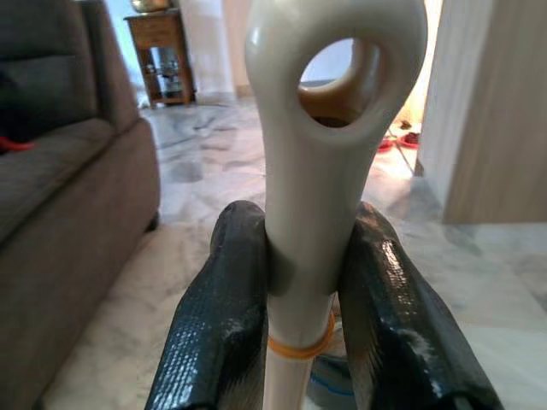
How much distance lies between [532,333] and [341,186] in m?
1.098

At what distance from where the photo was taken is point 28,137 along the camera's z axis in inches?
35.97

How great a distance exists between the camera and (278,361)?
111 mm

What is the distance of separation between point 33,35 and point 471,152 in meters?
1.280

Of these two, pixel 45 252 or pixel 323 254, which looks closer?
pixel 323 254

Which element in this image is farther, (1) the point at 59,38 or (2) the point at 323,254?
(1) the point at 59,38

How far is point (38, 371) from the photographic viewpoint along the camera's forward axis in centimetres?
80.3

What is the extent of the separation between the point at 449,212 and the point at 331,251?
132.7cm

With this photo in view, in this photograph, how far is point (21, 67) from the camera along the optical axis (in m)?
0.886

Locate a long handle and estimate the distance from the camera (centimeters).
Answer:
(318, 171), 6.4 centimeters

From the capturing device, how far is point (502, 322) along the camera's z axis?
3.011 ft

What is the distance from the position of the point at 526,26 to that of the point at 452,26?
0.322 meters

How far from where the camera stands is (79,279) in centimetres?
88.2

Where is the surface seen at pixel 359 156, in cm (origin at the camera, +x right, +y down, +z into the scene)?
(1.6, -0.9, 6.5)

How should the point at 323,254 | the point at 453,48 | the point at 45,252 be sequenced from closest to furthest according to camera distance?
the point at 323,254 < the point at 45,252 < the point at 453,48

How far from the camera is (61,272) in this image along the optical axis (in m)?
0.850

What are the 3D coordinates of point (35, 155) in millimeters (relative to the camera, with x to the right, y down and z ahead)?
(-586, -117, 848)

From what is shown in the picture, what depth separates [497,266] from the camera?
3.581ft
